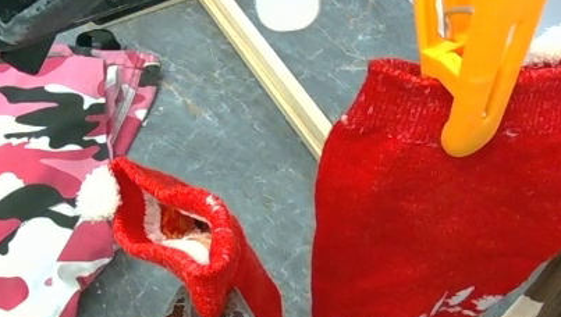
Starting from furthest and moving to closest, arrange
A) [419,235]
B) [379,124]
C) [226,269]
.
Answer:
[419,235], [379,124], [226,269]

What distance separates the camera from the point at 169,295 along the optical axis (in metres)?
0.459

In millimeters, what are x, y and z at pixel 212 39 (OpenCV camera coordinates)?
(-75, -126, 662)

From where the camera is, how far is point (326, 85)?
61.7 cm

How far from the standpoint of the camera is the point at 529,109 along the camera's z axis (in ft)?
0.481

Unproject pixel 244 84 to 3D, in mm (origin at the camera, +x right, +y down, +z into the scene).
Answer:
(-38, -73, 617)

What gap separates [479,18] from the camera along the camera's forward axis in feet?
0.405

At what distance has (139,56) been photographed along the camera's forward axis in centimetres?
60.8

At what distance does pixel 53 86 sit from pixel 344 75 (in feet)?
0.928

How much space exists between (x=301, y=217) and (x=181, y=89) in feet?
0.641

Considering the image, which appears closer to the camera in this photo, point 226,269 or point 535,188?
point 226,269

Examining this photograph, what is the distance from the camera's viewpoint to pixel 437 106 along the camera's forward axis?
0.145 m

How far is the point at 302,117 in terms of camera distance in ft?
1.904

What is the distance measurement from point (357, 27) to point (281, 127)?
16.7cm

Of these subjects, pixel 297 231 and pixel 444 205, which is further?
pixel 297 231

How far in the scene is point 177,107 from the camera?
0.594 meters

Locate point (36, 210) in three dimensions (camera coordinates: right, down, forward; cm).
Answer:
(-19.9, 4.2, 47.3)

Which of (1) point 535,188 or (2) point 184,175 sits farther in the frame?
(2) point 184,175

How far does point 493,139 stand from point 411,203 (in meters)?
0.026

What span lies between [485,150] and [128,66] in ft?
1.638

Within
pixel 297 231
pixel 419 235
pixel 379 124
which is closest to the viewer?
pixel 379 124

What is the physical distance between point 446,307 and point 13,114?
451 mm

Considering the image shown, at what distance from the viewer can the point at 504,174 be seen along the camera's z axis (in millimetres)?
159
